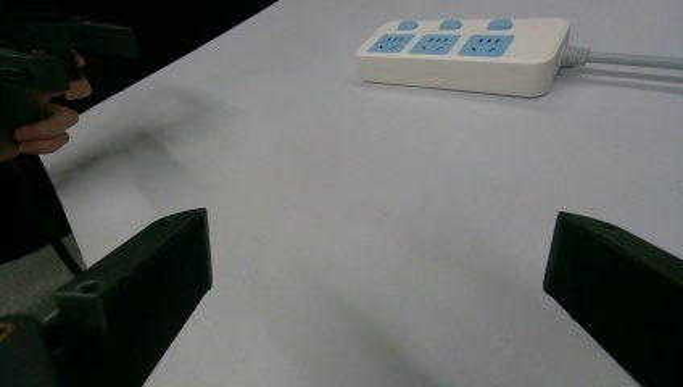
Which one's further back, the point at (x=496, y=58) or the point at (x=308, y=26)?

point at (x=308, y=26)

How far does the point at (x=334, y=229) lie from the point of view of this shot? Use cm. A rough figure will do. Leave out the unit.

23

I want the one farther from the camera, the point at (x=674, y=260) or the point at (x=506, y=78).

point at (x=506, y=78)

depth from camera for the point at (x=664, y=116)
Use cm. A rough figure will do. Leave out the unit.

21

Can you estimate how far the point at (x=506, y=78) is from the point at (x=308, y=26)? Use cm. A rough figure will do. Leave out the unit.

32

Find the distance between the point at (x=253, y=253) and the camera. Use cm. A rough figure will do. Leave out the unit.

23

